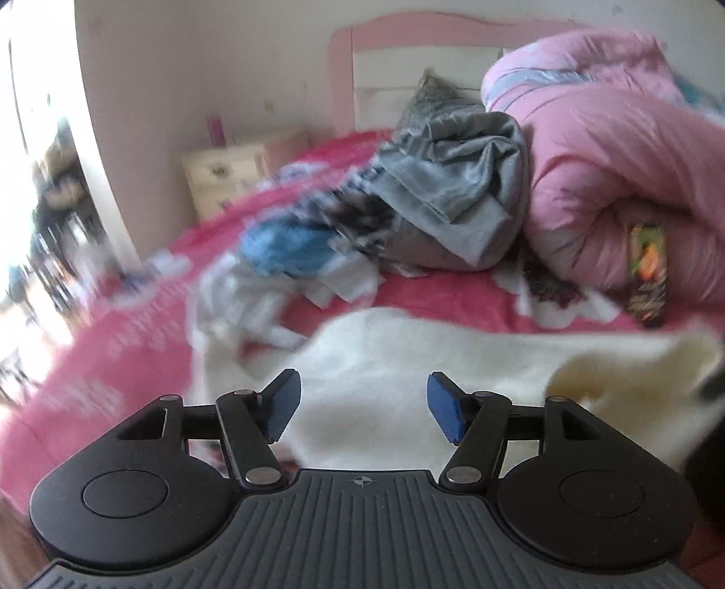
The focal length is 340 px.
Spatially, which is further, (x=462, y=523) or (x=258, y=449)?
(x=258, y=449)

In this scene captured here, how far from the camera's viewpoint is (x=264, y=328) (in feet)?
1.512

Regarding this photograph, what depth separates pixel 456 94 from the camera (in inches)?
44.03

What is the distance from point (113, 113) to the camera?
1076mm

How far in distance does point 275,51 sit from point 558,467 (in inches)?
71.06

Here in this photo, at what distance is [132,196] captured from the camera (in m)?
1.303

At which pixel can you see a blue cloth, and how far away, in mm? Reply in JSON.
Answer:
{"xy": [290, 249], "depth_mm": 559}

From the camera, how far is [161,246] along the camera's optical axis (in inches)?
59.60

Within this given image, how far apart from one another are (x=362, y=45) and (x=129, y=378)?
1.407 m

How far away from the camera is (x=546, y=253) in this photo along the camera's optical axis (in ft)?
1.547

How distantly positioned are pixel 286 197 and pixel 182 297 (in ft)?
1.392

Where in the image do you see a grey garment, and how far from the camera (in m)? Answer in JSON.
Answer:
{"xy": [458, 181], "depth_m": 0.487}

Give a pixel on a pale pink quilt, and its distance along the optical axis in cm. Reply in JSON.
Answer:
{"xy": [612, 159], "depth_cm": 34.7}

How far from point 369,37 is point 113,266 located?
1.672 meters

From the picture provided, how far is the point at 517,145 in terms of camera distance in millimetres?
437

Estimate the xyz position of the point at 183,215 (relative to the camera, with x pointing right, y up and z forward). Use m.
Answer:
(-0.954, 0.428, 1.579)

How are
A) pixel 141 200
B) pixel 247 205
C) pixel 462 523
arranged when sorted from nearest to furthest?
1. pixel 462 523
2. pixel 247 205
3. pixel 141 200

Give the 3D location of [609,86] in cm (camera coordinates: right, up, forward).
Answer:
(38.6, 33.3, 35.9)

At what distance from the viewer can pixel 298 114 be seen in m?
1.492

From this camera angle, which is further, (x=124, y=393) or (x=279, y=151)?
(x=279, y=151)
